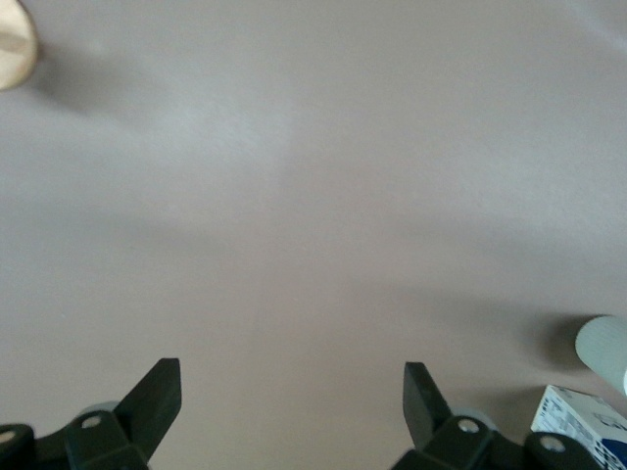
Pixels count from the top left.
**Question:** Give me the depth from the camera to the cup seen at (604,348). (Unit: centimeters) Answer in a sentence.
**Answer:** The distance from the camera to the cup seen at (604,348) is 44.6 centimeters.

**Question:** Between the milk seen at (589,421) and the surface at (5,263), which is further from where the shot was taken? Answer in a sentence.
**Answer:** Of the pair the surface at (5,263) and the milk seen at (589,421), the one farther out is the surface at (5,263).

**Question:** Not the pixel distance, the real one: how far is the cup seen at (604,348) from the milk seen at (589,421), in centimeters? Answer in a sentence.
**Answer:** The distance of the cup seen at (604,348) from the milk seen at (589,421) is about 8.9 centimeters.

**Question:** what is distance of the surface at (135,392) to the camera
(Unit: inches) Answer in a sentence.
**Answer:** Relative to the camera, the surface at (135,392) sits at a depth of 4.8 inches.

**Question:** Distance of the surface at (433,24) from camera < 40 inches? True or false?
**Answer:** True.

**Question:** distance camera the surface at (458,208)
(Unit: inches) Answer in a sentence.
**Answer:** The camera is separated from the surface at (458,208) by 19.2 inches.

